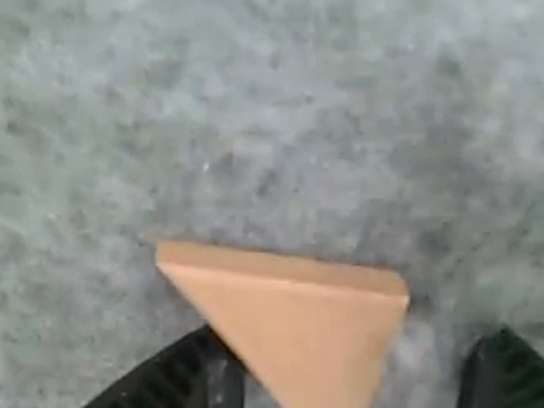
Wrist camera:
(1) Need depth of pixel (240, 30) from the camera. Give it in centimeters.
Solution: 9.7 centimeters
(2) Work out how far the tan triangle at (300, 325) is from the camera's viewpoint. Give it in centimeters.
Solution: 11.0 centimeters
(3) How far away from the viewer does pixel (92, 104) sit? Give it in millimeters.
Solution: 102 millimeters
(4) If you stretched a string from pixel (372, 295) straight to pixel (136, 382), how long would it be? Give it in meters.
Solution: 0.035 meters
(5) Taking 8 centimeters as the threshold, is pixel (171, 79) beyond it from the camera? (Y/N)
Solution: Y
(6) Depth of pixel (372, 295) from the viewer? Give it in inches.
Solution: 4.2 inches
